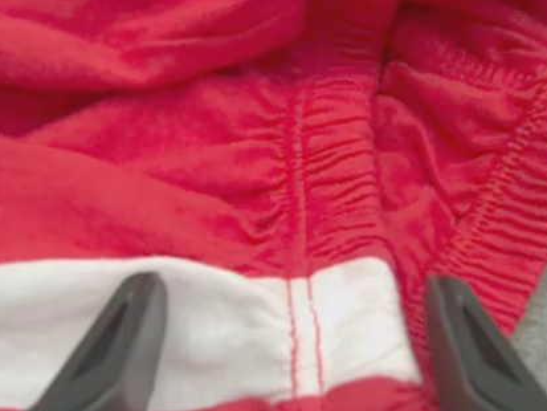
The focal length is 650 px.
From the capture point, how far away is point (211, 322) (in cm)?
10.1

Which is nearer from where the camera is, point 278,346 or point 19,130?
point 278,346

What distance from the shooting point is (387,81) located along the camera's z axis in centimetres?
14.3

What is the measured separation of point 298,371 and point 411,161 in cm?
5.4

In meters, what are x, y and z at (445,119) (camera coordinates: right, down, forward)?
(0.034, -0.017, 0.131)

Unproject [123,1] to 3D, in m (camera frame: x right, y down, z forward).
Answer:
(-0.031, -0.042, 0.140)

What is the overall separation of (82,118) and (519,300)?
9.0 centimetres

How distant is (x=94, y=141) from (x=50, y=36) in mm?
24

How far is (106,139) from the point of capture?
131mm

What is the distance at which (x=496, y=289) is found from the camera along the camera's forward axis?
0.373 feet

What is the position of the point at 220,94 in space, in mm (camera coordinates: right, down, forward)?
(-11, -23, 137)

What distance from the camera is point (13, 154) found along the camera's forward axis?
11.9 centimetres

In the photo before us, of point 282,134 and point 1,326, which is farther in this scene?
point 282,134

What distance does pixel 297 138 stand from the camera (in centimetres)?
13.0

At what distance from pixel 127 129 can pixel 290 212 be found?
38 millimetres

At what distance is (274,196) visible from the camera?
12.2 cm

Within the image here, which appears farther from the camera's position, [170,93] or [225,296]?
[170,93]

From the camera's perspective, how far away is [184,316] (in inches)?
4.02

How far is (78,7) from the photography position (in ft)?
0.455

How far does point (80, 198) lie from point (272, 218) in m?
0.034
